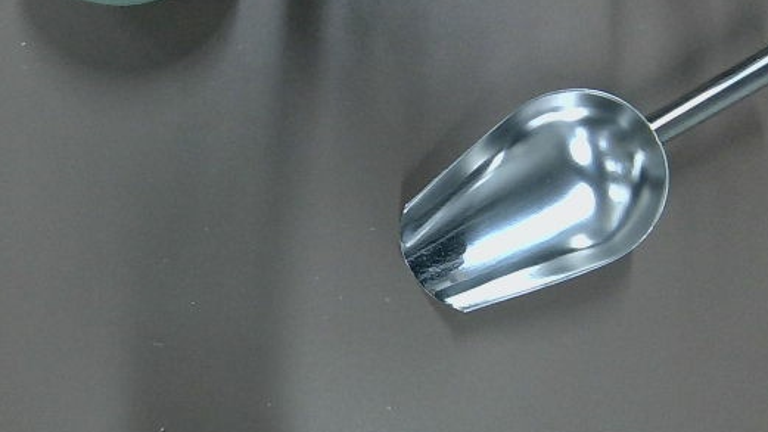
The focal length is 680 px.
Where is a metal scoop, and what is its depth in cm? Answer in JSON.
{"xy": [559, 190], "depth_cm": 37.7}
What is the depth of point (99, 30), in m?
0.41
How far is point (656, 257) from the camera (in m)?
0.40
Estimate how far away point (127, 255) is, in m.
0.41
